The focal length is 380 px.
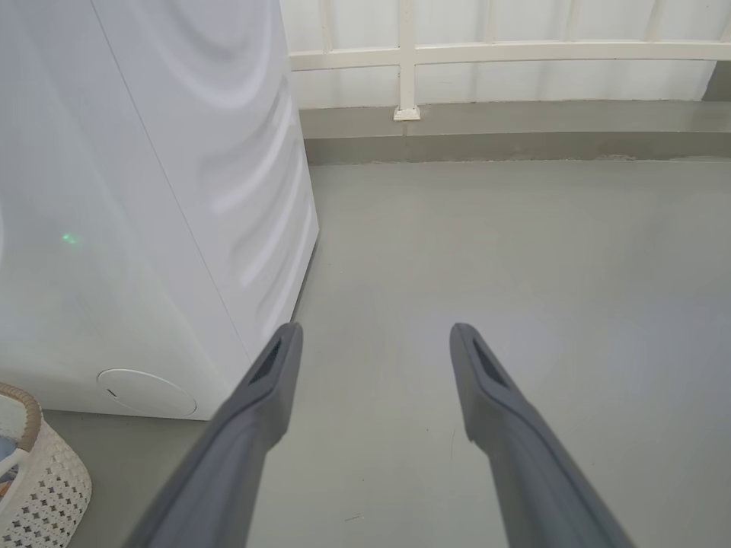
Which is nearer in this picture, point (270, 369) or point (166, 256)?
point (270, 369)

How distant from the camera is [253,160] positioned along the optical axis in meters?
0.42

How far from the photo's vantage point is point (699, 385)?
1.507 ft

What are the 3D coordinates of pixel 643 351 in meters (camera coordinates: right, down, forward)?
(0.371, 0.104, 0.505)

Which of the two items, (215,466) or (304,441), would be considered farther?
(304,441)

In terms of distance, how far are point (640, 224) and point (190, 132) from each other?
2.551ft

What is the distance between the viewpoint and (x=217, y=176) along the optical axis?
0.35 meters

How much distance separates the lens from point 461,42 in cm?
93.7

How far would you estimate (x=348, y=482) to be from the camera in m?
0.41

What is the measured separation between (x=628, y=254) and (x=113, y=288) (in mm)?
747

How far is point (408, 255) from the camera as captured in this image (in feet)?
2.29

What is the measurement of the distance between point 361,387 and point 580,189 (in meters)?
0.67

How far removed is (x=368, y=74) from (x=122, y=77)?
3.033ft

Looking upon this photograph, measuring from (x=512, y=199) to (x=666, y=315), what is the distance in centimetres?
37.2

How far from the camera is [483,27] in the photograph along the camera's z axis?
0.91m

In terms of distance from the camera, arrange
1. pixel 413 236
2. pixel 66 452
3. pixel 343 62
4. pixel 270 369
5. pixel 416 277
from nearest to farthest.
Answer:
pixel 270 369, pixel 66 452, pixel 416 277, pixel 413 236, pixel 343 62

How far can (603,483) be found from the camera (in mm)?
387

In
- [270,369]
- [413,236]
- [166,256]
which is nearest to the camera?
[270,369]

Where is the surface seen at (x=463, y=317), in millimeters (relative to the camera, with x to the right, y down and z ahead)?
(147, 65, 576)

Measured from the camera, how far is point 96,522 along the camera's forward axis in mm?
391

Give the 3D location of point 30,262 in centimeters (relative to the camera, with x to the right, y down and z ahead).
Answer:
(-25.9, -0.9, 28.5)

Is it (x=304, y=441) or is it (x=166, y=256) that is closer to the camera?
(x=166, y=256)

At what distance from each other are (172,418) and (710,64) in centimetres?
148.6
